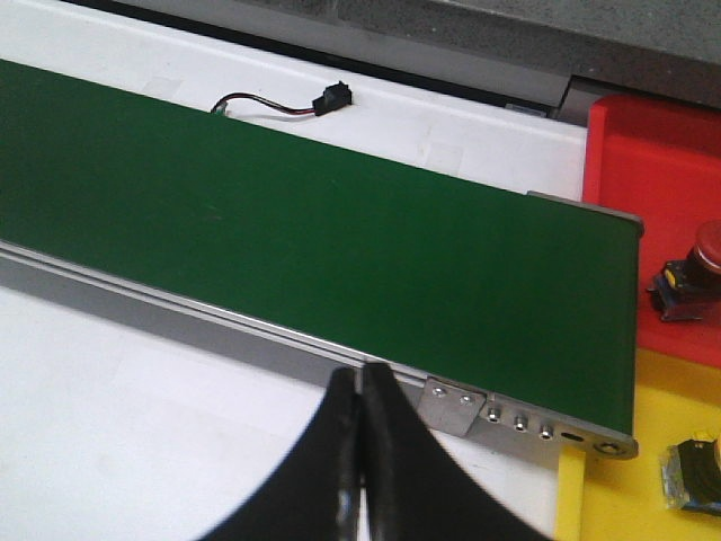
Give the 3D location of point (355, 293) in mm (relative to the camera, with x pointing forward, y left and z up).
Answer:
(332, 1, -22)

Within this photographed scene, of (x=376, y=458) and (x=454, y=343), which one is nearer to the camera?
(x=376, y=458)

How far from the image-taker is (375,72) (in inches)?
22.03

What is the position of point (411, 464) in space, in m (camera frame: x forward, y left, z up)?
(0.076, -0.008, -0.028)

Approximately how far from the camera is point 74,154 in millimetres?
387

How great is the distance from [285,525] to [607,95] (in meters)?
0.522

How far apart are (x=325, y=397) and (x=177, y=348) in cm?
31.0

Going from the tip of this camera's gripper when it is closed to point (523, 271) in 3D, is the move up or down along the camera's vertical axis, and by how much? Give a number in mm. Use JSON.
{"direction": "up", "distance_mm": 24}

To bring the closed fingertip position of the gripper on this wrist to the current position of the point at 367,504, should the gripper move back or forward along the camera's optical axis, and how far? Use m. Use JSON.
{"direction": "back", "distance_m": 0.018}

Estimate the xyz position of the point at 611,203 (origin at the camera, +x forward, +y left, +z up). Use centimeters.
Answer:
(46.8, -21.3, 4.5)

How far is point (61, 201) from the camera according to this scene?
364mm

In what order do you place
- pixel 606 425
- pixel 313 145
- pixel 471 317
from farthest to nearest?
1. pixel 313 145
2. pixel 471 317
3. pixel 606 425

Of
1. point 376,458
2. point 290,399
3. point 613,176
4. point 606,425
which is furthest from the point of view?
point 613,176

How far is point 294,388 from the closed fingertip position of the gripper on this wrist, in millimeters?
263

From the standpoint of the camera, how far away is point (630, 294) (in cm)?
33.9

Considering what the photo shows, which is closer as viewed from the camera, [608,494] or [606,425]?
[606,425]

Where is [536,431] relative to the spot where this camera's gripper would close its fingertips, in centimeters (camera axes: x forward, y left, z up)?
(18.5, -9.4, -6.2)

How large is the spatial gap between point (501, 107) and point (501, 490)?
351mm

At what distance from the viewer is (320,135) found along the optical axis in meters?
0.506

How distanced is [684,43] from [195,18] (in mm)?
457

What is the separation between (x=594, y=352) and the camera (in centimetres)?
31.6

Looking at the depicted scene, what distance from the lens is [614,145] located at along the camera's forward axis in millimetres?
507

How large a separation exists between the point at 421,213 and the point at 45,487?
282mm

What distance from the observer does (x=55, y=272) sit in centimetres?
34.8

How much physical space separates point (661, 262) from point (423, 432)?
420mm

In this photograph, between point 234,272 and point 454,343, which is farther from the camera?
point 234,272

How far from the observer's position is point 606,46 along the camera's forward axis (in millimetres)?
450
